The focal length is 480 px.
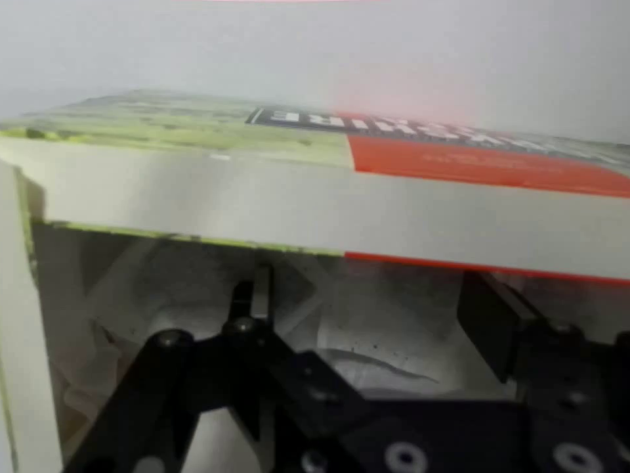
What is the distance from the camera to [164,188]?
0.108 metres

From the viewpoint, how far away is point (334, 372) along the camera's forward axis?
0.099 meters

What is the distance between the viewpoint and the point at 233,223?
11.1 cm

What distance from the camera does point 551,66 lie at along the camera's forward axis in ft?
0.713

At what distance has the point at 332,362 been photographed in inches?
7.79

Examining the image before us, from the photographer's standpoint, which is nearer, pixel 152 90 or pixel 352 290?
pixel 352 290

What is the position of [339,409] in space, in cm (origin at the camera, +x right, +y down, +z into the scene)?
(0.4, 3.2, 8.8)

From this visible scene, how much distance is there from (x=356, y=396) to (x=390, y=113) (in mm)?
160

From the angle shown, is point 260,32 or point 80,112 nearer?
point 80,112

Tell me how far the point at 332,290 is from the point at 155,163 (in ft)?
0.311

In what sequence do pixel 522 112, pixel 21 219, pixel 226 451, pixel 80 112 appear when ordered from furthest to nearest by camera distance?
pixel 522 112 → pixel 226 451 → pixel 80 112 → pixel 21 219

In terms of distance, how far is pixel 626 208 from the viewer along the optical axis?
0.355 feet

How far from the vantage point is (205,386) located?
4.41 inches

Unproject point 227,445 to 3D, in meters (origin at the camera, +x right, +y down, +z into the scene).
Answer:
(-0.037, 0.089, 0.202)

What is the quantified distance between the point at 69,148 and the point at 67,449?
0.341 feet

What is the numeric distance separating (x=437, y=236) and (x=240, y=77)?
0.142 m

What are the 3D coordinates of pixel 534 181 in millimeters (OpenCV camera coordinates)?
(49, -12, 110)

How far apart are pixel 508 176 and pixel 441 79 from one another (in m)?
0.122

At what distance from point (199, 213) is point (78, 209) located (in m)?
0.028

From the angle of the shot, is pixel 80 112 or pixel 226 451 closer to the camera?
pixel 80 112

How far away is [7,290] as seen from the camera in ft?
0.384

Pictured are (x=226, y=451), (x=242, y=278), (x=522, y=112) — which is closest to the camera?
(x=242, y=278)

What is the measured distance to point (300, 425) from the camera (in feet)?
0.301
